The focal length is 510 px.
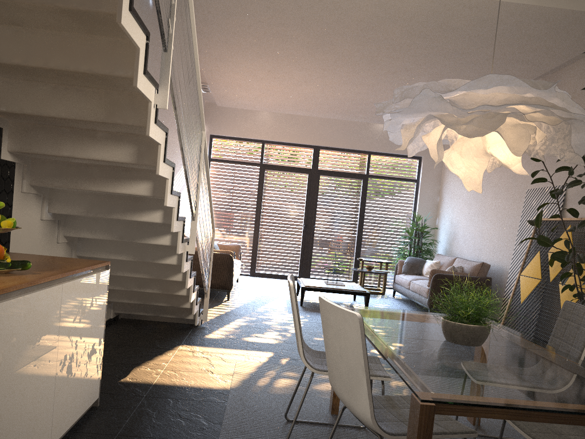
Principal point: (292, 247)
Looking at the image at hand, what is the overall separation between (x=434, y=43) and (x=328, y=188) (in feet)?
17.4

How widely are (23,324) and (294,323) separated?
1.30m

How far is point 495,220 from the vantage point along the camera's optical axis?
26.5ft

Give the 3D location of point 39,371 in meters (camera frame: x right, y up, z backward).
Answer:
(-1.09, -0.54, -2.18)

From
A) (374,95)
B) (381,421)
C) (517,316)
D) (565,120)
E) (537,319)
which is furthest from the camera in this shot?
(374,95)

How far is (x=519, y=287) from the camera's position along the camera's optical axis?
6.60 metres

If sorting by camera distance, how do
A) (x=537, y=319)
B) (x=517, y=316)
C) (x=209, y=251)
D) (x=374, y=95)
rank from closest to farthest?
(x=209, y=251) < (x=537, y=319) < (x=517, y=316) < (x=374, y=95)

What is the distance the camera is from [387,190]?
10973 mm

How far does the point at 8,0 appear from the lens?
1989mm

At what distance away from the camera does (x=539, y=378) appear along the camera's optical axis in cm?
196

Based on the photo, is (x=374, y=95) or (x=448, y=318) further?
(x=374, y=95)

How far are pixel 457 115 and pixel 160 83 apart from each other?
1.47 metres

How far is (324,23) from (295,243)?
5.91 meters

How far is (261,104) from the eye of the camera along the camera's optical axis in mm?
9707

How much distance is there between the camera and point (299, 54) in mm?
6590

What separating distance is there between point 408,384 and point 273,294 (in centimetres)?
688

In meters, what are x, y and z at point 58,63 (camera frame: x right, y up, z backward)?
(-1.06, 0.83, -2.29)

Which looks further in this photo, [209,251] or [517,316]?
[517,316]

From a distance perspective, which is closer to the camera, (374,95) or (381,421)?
(381,421)

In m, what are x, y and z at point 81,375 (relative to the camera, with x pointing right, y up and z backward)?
(-1.14, -0.69, -2.72)

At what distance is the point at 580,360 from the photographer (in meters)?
2.35

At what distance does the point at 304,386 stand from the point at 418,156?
26.6 feet

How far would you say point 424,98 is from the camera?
214 cm
